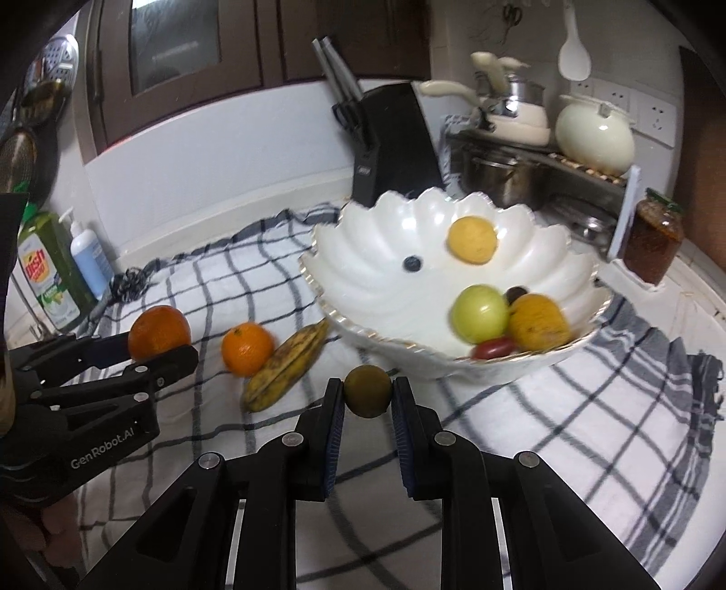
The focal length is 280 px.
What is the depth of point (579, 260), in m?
0.22
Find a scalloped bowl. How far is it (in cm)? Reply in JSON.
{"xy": [363, 263], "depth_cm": 30.8}
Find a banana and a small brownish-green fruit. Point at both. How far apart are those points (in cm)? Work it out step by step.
Banana: at (285, 366), depth ≈ 20.1 cm
Small brownish-green fruit: at (366, 391), depth ≈ 11.2 cm
Gap across the image ≈ 6.1 cm
Depth gap = 20.1 - 11.2 = 8.9 cm
Distance = √(gap across the image² + depth gap²) = √(6.1² + 8.9²) = 10.8 cm
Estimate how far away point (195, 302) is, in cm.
31.1
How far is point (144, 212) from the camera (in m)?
0.37
